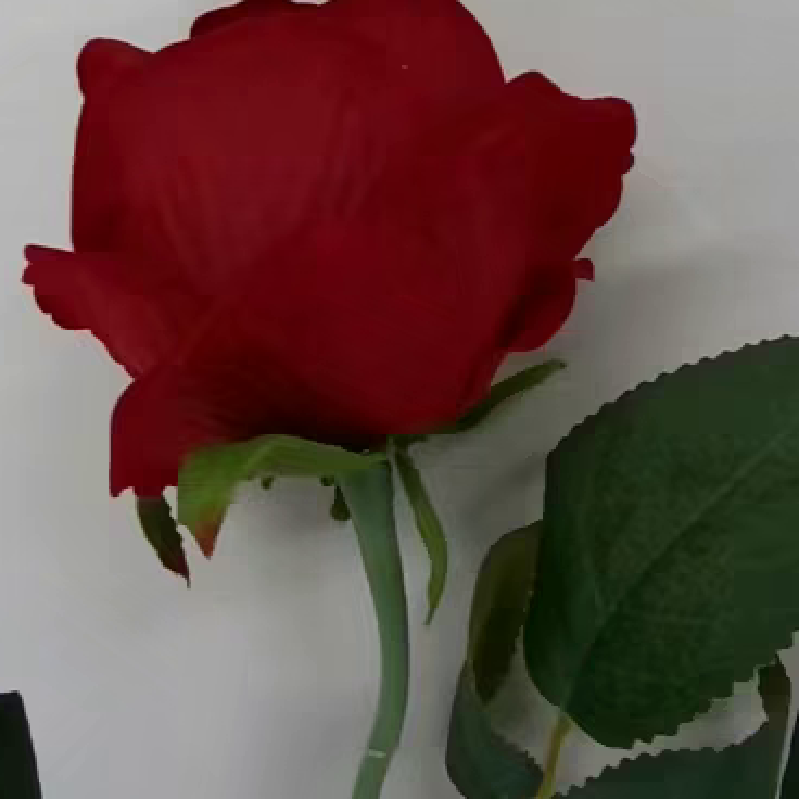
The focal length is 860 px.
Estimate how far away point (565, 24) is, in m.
0.162
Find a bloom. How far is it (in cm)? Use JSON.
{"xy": [335, 222], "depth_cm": 9.8}
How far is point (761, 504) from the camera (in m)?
0.119
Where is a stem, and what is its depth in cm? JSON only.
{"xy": [383, 643], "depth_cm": 14.7}
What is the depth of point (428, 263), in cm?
10.2
